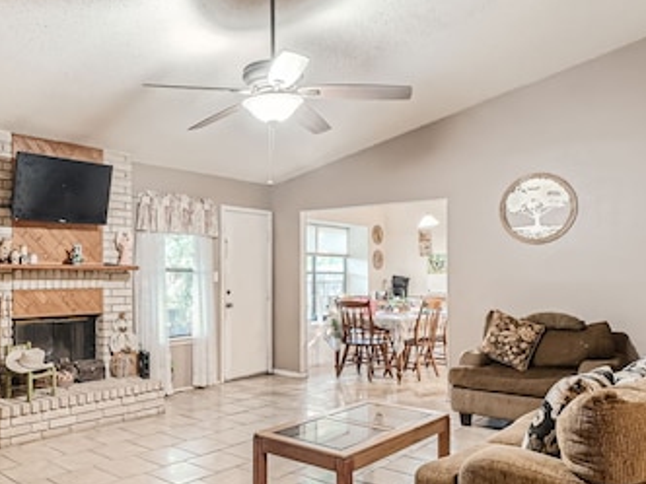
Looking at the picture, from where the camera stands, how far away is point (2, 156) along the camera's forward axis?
465cm

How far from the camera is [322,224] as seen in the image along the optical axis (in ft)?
29.9

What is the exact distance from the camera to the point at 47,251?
16.4ft

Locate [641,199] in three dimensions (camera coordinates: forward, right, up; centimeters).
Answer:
(546, 251, 33)

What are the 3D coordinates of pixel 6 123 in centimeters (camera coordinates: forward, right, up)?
(456, -254, 96)

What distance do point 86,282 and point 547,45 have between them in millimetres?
4343

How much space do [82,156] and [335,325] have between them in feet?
12.4

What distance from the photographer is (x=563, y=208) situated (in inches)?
227

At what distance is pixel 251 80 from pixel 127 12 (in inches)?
35.0

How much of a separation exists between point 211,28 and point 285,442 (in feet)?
8.46

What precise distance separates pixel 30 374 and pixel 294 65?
306 centimetres

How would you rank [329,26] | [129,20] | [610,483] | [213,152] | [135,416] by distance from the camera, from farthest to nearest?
[213,152] → [135,416] → [329,26] → [129,20] → [610,483]

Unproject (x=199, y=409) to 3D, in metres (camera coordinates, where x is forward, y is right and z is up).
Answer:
(5.51, -1.17, -1.57)

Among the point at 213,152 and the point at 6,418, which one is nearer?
the point at 6,418

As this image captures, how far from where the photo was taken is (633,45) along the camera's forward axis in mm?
5534

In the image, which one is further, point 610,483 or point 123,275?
point 123,275

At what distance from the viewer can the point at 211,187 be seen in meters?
6.75

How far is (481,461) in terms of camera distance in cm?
240

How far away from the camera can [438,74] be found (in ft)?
17.6

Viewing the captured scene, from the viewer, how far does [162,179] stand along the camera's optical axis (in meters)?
6.19

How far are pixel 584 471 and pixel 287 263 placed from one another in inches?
218

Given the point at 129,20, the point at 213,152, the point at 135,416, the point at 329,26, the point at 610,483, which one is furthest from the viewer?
the point at 213,152

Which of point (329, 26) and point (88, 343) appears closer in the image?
point (329, 26)
